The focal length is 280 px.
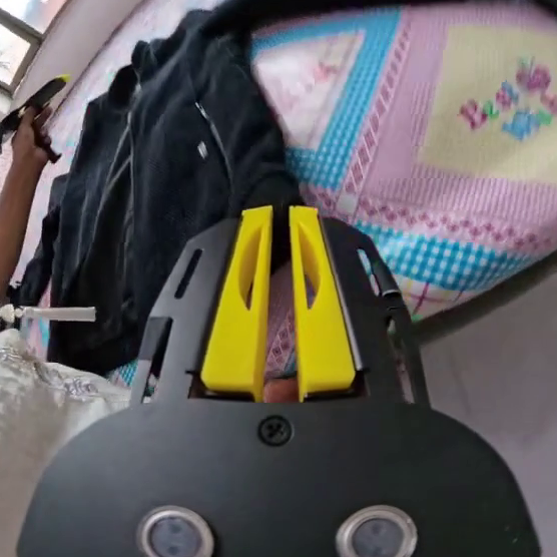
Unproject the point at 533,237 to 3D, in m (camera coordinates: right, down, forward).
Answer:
(0.167, -0.017, 0.140)

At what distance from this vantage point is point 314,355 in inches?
2.78

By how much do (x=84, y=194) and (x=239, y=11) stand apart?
44.4cm

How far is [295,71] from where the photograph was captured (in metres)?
0.258

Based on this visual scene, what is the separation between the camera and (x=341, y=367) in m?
0.068

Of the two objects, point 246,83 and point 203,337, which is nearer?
point 203,337

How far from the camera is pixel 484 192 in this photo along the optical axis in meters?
0.159

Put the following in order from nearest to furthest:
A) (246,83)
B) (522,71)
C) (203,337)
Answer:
(203,337) → (522,71) → (246,83)

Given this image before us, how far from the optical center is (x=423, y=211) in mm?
185

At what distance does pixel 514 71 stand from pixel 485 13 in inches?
3.19

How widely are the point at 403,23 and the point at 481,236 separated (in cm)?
22.7

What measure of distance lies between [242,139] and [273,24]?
0.778ft

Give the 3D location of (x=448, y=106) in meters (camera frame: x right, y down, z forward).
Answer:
(0.135, -0.128, 0.170)

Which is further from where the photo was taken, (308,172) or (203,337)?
(308,172)

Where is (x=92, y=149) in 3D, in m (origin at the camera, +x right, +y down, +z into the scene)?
(-0.404, -0.255, 0.492)

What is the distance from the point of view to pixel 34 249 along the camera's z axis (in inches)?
30.87

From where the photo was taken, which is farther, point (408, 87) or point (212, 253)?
point (408, 87)

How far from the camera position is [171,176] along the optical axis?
0.304 meters

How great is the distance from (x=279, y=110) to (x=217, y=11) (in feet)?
0.796

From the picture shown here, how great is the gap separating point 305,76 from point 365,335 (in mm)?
286

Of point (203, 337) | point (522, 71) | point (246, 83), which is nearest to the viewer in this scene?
point (203, 337)

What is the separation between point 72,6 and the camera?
2.702ft

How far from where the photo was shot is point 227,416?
54mm
